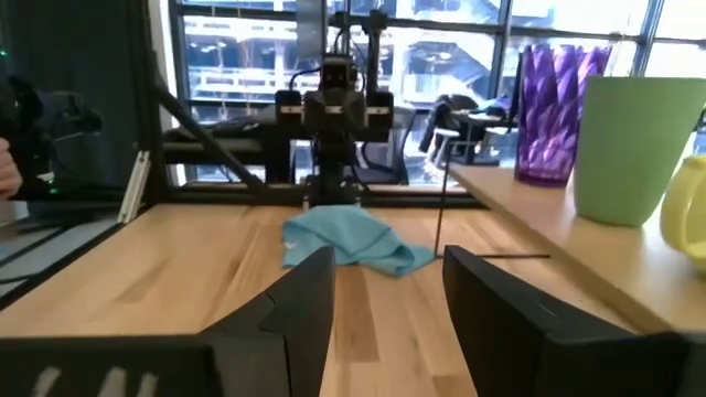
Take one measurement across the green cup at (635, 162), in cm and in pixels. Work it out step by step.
Real size ≈ 12.1 cm
Endpoints: (627, 225), (647, 79)
Size in the image = √((647 - 627)² + (225 - 79)²) = 147 px
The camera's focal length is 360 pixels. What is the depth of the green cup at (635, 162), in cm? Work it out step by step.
Distance from the camera = focal length × real size / size in the image = 360 × 12.1 / 147 = 29.6 cm
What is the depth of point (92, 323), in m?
0.375
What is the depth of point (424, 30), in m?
3.435
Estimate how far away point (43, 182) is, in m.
0.718
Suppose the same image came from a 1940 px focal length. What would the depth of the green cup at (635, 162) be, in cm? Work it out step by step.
Distance from the camera = focal length × real size / size in the image = 1940 × 12.1 / 147 = 159.7 cm
